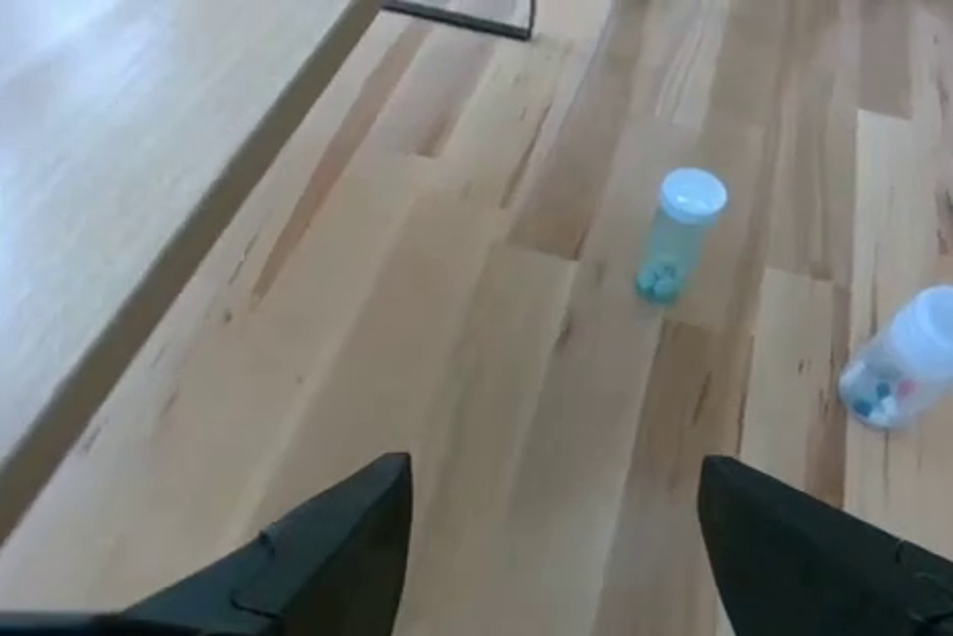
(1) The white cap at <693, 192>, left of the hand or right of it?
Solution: right
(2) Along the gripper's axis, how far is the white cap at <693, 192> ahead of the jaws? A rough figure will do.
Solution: 181 mm
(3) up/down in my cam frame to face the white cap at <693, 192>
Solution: up
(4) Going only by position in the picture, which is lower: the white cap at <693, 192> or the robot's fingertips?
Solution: the robot's fingertips
